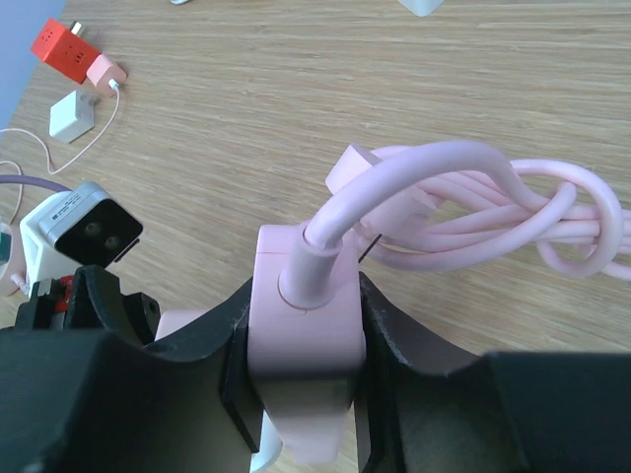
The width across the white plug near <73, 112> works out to 7 cm.
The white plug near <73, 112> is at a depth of 53 cm.
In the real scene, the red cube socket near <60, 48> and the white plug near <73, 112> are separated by 11 cm, point to point.
